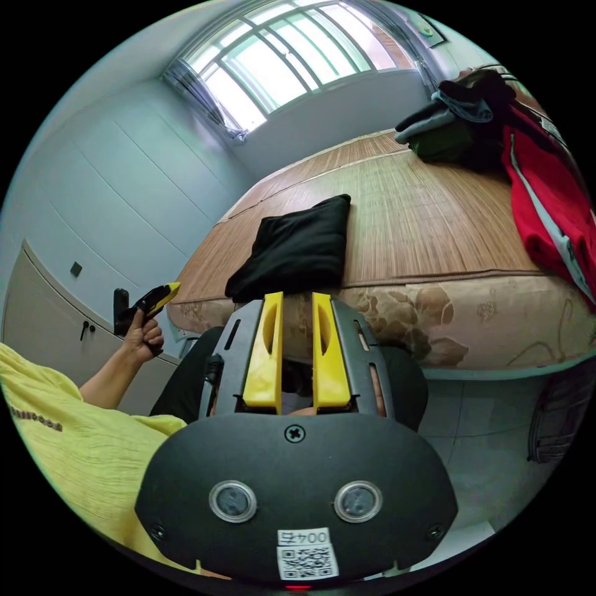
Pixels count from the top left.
please estimate depth for the spot at pixel (234,169)
Measure in inches. -> 76.9
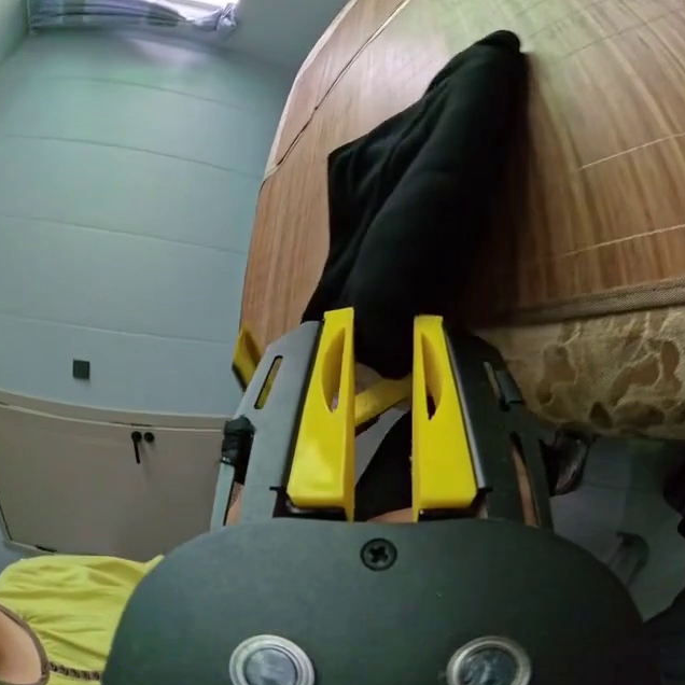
please estimate depth for the spot at pixel (293,134)
Measure in inches. -> 37.1
